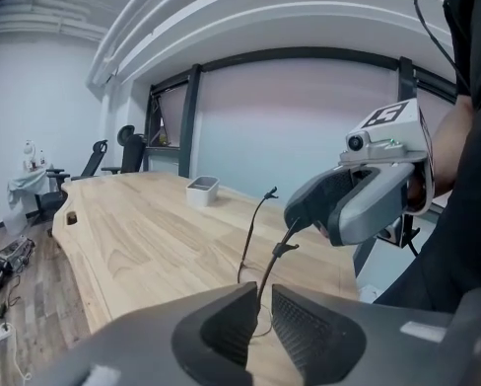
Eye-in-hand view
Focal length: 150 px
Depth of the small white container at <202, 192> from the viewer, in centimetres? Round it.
roughly 55 cm
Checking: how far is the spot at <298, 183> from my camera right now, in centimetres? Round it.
roughly 101 cm
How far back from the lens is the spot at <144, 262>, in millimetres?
roughly 241 mm
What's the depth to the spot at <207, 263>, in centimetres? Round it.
roughly 26 cm
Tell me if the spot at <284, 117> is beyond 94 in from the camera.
no
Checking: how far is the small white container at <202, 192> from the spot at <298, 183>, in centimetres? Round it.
roughly 72 cm
